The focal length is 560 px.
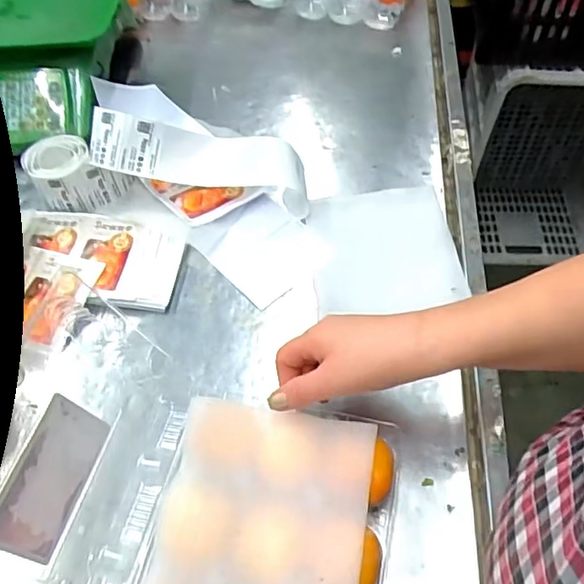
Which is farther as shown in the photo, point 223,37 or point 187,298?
point 223,37

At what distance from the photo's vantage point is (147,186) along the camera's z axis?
663mm

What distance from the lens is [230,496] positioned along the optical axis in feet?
1.357

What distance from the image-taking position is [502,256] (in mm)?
1616

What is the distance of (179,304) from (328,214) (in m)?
0.194

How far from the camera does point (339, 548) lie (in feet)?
1.257

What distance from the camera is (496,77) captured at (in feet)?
3.829

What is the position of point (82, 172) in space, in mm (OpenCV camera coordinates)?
(-229, -130, 612)

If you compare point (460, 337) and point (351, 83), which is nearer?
point (460, 337)

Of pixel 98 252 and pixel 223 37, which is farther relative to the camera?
pixel 223 37

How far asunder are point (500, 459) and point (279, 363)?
18.7 cm

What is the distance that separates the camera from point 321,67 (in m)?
0.820

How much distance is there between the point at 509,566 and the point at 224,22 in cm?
85.2

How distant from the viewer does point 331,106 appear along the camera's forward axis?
2.481 feet

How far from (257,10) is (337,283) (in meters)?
0.544

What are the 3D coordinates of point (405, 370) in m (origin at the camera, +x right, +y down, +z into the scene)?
(0.078, 0.054, 0.388)

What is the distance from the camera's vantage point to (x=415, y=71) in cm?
79.6

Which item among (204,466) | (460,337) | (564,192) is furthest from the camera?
(564,192)

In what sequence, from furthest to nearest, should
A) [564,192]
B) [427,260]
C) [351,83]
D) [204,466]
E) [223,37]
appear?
[564,192] → [223,37] → [351,83] → [427,260] → [204,466]

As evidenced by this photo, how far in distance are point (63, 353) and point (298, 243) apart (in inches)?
10.51

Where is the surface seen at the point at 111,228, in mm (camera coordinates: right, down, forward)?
(-201, -71, 625)

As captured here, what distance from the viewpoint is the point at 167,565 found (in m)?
0.394

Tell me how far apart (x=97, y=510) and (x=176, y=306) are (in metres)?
0.208
